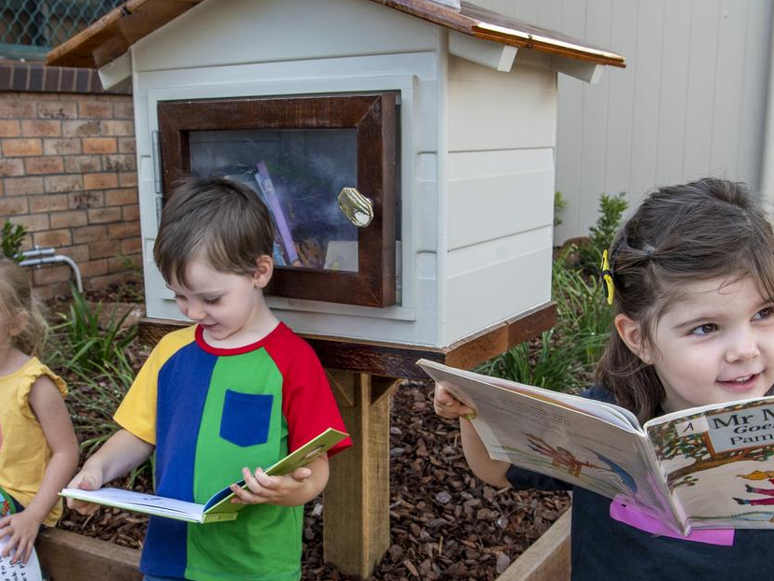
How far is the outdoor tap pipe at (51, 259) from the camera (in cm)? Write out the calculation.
Edge pixels: (21, 253), (82, 282)
Real size ~ 36.5 cm
Size in the image = sqrt((82 - 21)**2 + (282 - 253)**2) = 68 px
Focal length ~ 860 px
Depth = focal length * real size / size in the image = 860 * 36.5 / 68 = 461.6 cm
